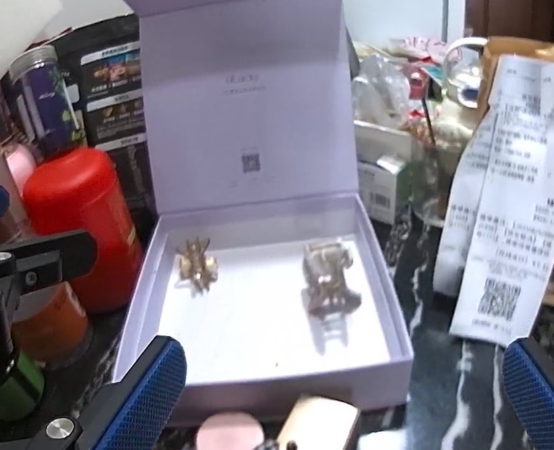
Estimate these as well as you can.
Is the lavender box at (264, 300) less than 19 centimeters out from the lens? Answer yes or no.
no
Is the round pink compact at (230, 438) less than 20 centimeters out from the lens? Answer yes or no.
no
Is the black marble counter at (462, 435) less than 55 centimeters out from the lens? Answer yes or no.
yes
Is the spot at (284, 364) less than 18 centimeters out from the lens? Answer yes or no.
no
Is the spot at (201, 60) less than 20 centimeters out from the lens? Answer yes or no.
no
